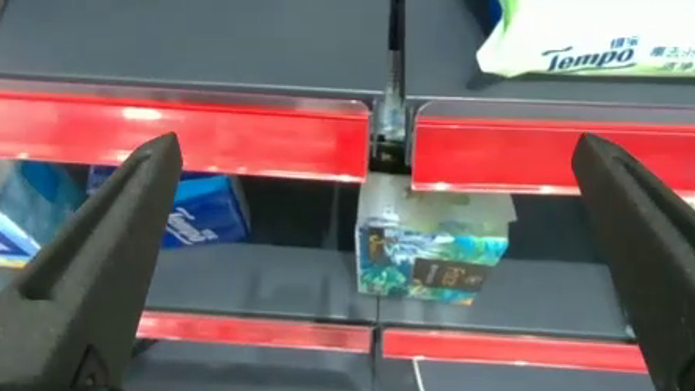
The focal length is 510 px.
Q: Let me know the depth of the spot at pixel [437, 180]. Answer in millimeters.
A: 277
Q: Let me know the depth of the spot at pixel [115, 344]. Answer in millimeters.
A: 88
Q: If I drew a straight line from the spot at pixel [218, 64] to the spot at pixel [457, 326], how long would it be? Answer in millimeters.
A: 475
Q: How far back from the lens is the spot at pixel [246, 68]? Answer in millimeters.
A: 262
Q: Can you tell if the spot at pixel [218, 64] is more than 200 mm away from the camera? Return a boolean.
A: true
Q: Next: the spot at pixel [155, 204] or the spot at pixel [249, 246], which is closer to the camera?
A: spot at pixel [155, 204]
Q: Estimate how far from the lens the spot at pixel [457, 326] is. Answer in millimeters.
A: 629
